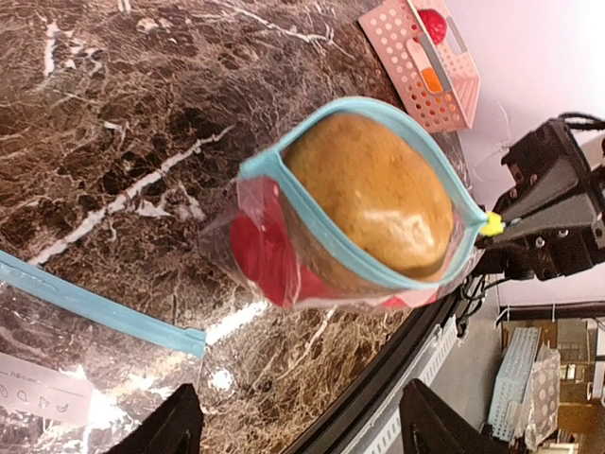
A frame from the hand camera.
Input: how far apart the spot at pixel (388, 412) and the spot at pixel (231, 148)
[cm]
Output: As the crow flies, the spot at pixel (388, 412) to the spot at pixel (231, 148) is 31.4 cm.
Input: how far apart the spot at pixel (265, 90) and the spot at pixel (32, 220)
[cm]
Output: As the crow flies, the spot at pixel (265, 90) to the spot at pixel (32, 220) is 19.3 cm.
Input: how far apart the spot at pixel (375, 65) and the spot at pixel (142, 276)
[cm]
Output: As the crow flies, the spot at pixel (375, 65) to the spot at pixel (142, 276) is 38.0 cm.
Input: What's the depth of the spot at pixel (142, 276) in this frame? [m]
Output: Measured from the camera, the spot at pixel (142, 276) is 0.165 m away.
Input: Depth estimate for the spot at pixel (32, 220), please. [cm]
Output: The depth of the spot at pixel (32, 220) is 12.6 cm.
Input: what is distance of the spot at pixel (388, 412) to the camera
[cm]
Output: The z-distance from the camera to the spot at pixel (388, 412) is 31.1 cm.
